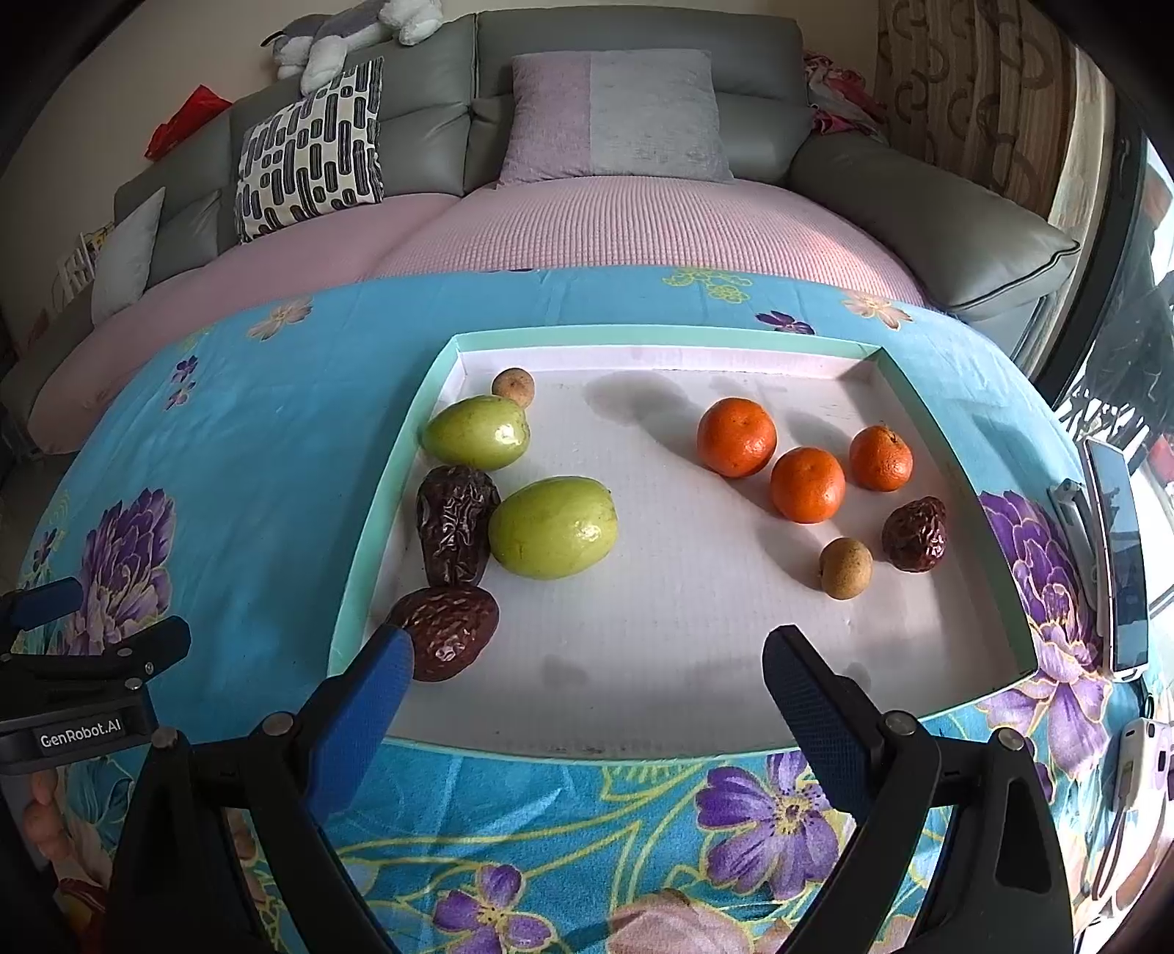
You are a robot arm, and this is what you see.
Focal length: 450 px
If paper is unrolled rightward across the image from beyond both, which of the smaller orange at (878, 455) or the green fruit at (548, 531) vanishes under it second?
the smaller orange
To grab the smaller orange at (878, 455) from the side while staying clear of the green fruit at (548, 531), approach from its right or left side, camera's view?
right
